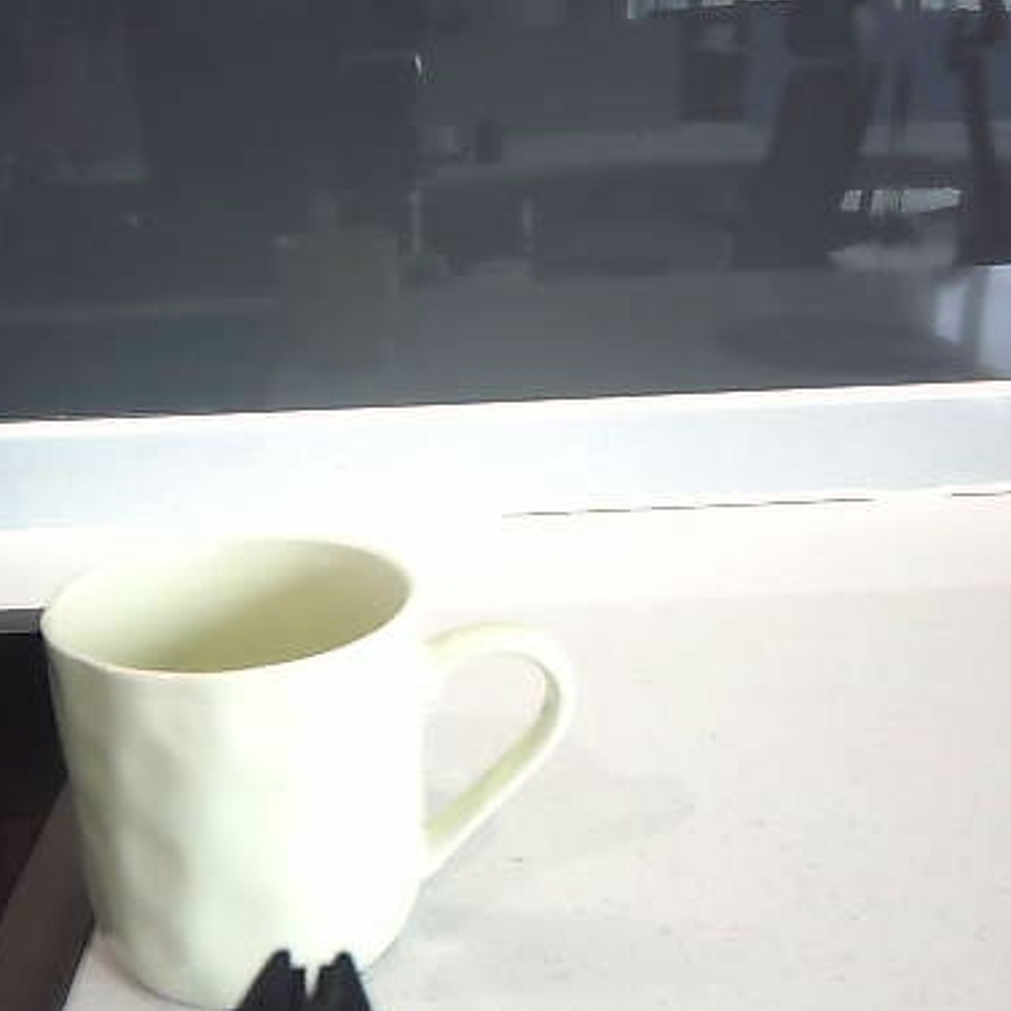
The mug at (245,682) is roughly 12 centimetres across.
